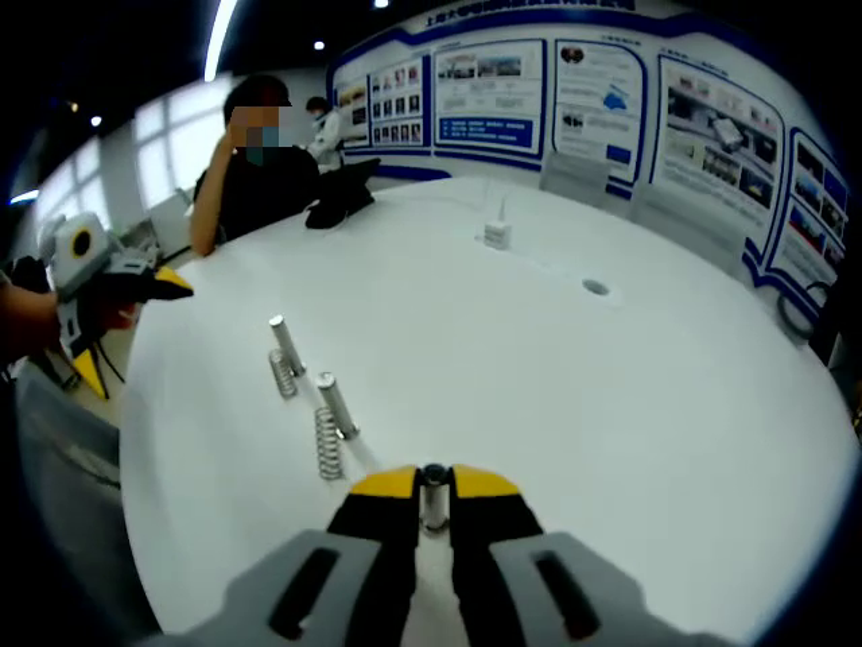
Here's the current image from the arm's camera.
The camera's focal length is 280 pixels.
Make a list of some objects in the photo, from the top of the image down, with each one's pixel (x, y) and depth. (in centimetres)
1. blue white display board: [396, 90]; 228.1 cm
2. blue white display board: [352, 97]; 281.6 cm
3. gray chair: [579, 179]; 144.3 cm
4. metal coil spring: [286, 383]; 21.2 cm
5. metal coil spring: [326, 438]; 18.1 cm

